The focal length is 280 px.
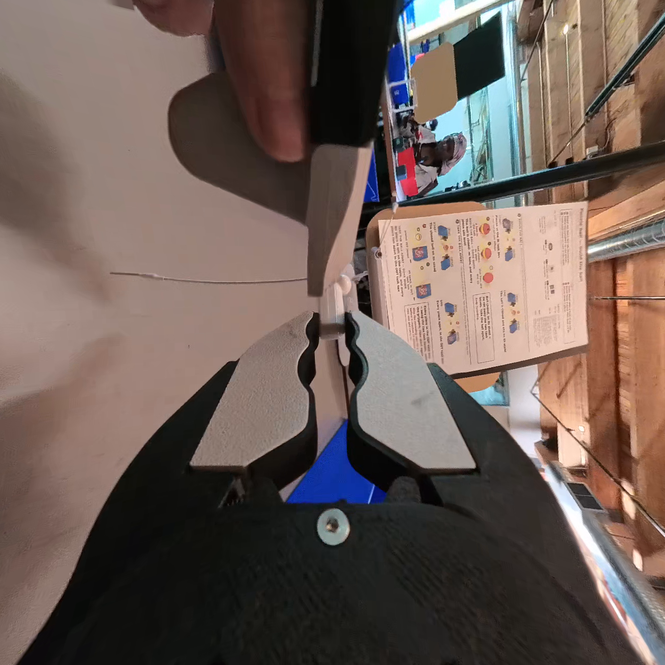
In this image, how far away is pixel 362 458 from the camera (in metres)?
0.073

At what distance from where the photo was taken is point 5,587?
4.81 inches

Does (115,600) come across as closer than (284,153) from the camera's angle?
Yes

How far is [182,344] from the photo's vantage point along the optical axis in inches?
8.54

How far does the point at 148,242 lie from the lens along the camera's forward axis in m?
0.197

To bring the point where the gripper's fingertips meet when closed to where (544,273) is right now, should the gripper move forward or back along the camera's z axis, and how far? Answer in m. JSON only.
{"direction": "forward", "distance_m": 0.385}

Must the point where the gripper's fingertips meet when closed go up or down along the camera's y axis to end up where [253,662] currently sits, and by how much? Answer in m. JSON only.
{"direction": "down", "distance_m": 0.051}

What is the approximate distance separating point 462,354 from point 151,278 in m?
0.487

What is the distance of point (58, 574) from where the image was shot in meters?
0.139

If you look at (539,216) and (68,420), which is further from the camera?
(539,216)

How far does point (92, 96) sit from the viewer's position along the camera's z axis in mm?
171

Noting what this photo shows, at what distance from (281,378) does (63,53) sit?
23.3 centimetres

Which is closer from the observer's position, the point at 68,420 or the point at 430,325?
the point at 68,420

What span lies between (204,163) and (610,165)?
1007mm

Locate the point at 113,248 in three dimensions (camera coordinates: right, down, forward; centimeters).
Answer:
(-13.8, -5.3, 17.6)

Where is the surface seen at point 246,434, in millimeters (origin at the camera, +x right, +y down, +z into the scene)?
(-22, 26, 71)

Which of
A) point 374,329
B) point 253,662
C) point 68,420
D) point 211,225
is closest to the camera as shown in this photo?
point 253,662

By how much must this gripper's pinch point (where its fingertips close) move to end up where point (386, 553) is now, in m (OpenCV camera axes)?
(0.009, 0.045, -0.098)

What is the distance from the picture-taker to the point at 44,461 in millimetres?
137

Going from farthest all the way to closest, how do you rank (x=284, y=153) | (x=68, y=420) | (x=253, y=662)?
(x=68, y=420), (x=284, y=153), (x=253, y=662)

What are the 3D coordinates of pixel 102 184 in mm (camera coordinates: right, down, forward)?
(-142, -92, 173)

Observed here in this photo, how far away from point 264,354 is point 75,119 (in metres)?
0.192

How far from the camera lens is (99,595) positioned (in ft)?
0.148

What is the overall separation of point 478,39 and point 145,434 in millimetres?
2201

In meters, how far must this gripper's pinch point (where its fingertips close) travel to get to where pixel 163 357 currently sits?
0.137

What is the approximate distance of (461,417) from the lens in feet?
0.248

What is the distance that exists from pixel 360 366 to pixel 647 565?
619.5 centimetres
